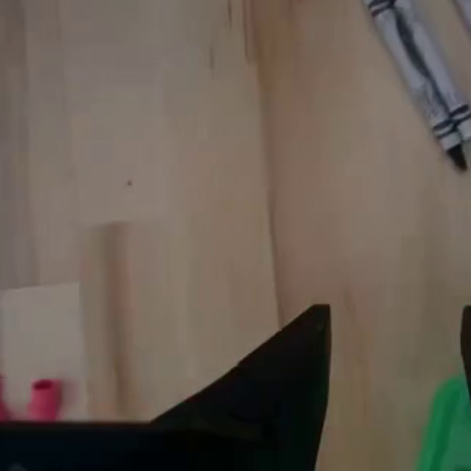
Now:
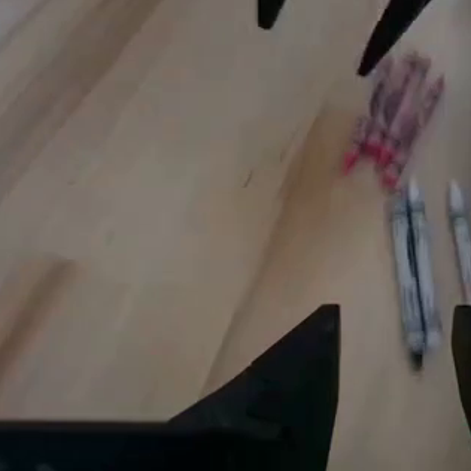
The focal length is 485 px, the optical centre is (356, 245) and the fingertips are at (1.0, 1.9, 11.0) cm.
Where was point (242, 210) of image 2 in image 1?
[223, 95]
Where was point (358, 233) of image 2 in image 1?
[346, 52]
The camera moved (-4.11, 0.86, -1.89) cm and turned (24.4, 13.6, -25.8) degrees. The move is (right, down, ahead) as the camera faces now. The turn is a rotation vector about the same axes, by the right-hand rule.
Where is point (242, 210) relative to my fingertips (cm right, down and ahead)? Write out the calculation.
Match in image 1: (223, 95)
Lens distortion: small
With the camera's turn undone = (223, 95) rotated by (-24.4, -13.6, 25.8) degrees = (141, 227)
Shift in x = 141 - 242 = -101 px
Pixels from centre = 141 - 356 = -215 px
Depth = (focal length × move right - pixels from centre × move ahead) / shift = (485 × (-4.11) - (-215) × (-1.89)) / (-101) = (-1993.35 - 406.35) / (-101) = -2399.7 / (-101) = 23.8 cm
Right of the camera = (x - centre x) × depth / focal length = (242 - 356) × 23.8 / 485 = -5.6 cm
Down from the camera = (y - centre y) × depth / focal length = (210 - 245) × 23.8 / 485 = -1.7 cm
From the fingertips = (right, down, depth) - fingertips = (-5.6, -1.7, 23.8) - (1.0, 1.9, 11.0) = (-6.6, -3.6, 12.8) cm
Is that point where the fingertips would close? no
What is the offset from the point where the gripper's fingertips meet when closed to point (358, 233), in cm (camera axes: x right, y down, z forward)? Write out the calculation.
Match in image 1: (346, 52)
Lens distortion: small
With the camera's turn undone = (346, 52) rotated by (-24.4, -13.6, 25.8) degrees = (272, 250)
Shift in x = 272 - 358 = -86 px
Pixels from centre = 272 - 356 = -84 px
Depth = (focal length × move right - pixels from centre × move ahead) / shift = (485 × (-4.11) - (-84) × (-1.89)) / (-86) = (-1993.35 - 158.76) / (-86) = -2152.11 / (-86) = 25.0 cm
Right of the camera = (x - centre x) × depth / focal length = (358 - 356) × 25.0 / 485 = 0.1 cm
Down from the camera = (y - centre y) × depth / focal length = (233 - 245) × 25.0 / 485 = -0.6 cm
From the fingertips = (right, down, depth) - fingertips = (0.1, -0.6, 25.0) - (1.0, 1.9, 11.0) = (-0.9, -2.5, 14.0) cm
Is that point where the fingertips would close? no
